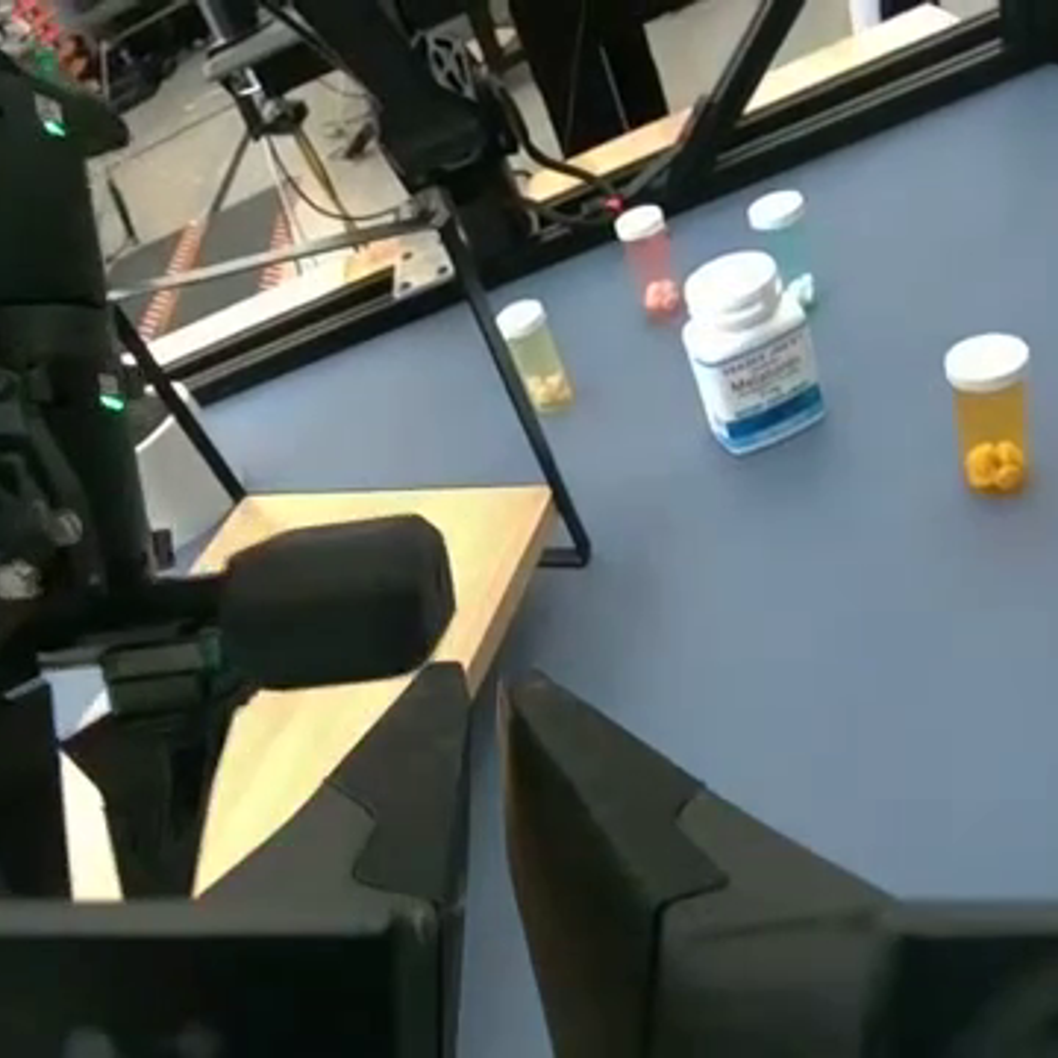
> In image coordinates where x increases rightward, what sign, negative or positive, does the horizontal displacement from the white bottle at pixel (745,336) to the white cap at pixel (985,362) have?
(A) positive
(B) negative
A
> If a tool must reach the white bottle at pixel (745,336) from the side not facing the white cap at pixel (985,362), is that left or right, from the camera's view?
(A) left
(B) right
A
